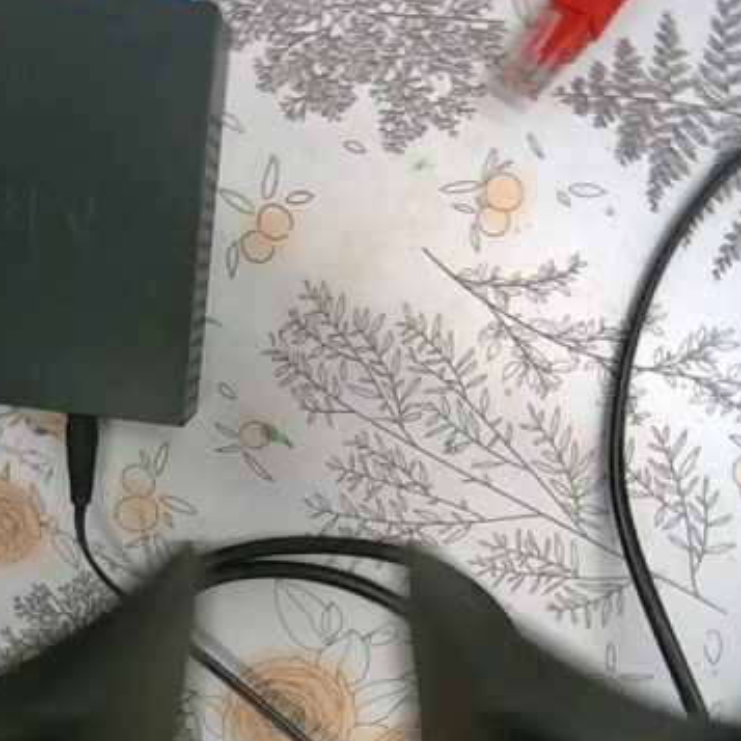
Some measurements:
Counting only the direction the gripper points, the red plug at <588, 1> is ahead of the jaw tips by 12.6 centimeters.
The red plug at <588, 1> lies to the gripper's right.
